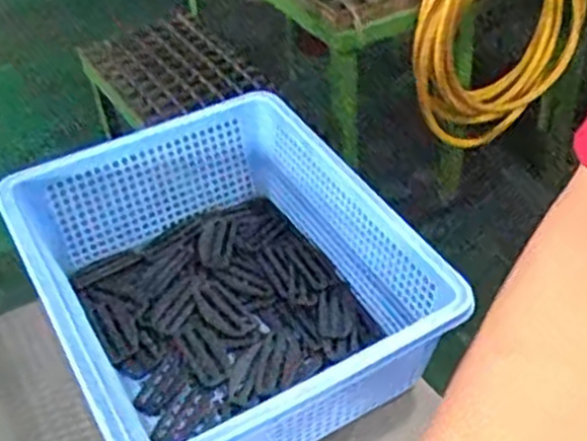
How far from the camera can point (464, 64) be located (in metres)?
1.45

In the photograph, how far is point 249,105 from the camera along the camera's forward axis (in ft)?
2.26

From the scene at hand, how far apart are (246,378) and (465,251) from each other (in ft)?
4.86

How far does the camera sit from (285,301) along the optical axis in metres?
0.63

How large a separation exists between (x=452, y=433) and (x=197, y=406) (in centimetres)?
29.8

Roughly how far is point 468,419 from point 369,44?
1.11 meters

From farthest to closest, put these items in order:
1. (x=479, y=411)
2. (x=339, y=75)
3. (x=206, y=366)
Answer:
1. (x=339, y=75)
2. (x=206, y=366)
3. (x=479, y=411)

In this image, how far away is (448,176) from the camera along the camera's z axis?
1837mm

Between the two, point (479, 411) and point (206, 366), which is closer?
point (479, 411)

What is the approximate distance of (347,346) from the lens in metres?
0.59

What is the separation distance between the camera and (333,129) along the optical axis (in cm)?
143.1

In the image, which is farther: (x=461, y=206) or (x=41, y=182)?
(x=461, y=206)

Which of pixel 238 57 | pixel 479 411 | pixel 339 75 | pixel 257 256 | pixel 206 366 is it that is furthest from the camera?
pixel 238 57

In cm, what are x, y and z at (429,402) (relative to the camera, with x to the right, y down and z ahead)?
(9.8, 13.0, 55.2)

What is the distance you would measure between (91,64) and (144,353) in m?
1.15

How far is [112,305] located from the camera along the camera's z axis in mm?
647

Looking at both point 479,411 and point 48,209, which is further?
point 48,209

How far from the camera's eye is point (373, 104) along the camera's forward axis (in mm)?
1463

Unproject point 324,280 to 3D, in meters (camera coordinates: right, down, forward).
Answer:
(0.027, 0.049, 0.638)

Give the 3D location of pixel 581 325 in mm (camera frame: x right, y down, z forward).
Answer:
(112, 41, 295)

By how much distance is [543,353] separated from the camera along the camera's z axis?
0.976 feet

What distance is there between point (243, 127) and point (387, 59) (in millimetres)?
769

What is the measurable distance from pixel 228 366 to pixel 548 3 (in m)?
1.09
